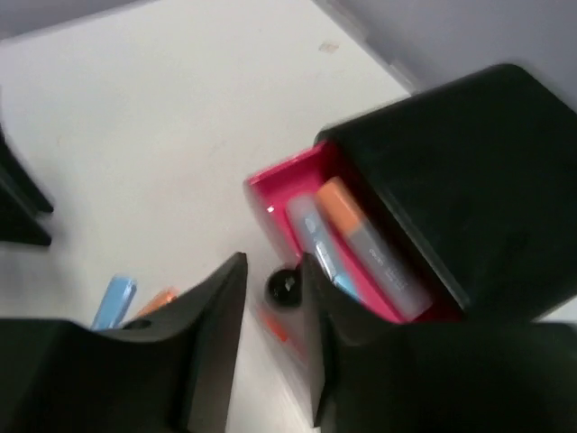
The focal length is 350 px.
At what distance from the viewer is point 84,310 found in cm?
37.5

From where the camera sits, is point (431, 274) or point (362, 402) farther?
point (431, 274)

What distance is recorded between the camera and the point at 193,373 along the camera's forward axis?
0.06 meters

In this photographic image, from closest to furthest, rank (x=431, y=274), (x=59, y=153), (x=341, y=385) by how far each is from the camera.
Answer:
(x=341, y=385) < (x=431, y=274) < (x=59, y=153)

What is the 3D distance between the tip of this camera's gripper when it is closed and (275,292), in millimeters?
88

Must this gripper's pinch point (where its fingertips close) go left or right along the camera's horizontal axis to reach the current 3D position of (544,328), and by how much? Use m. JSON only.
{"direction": "right", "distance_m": 0.032}

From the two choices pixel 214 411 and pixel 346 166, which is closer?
pixel 214 411

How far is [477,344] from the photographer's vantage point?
0.108ft

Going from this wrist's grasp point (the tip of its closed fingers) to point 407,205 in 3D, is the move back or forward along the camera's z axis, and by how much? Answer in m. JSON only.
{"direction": "forward", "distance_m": 0.083}

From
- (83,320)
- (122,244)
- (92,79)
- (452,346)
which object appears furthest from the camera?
(92,79)

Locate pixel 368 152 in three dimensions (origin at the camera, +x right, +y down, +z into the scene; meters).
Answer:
(0.057, -0.050, 0.253)

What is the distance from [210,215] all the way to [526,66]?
16.22 inches

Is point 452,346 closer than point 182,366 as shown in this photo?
Yes

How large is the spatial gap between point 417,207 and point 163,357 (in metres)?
0.21

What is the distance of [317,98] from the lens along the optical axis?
1.744 feet

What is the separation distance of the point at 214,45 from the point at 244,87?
11.3cm

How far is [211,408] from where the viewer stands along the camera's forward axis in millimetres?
79

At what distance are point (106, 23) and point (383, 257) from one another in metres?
0.64

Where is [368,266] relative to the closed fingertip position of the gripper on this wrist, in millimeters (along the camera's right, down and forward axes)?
(63, 16, 104)

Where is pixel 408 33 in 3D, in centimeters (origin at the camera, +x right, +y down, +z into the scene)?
(18.3, -28.7, 53.4)

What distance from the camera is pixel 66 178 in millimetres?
454

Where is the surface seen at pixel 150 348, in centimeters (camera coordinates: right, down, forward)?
(-1.8, 1.6, 4.5)

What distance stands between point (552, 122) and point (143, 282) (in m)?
0.41

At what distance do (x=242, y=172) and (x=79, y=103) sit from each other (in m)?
0.28

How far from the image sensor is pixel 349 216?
26.3 cm

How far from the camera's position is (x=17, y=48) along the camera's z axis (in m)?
0.57

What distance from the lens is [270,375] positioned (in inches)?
13.81
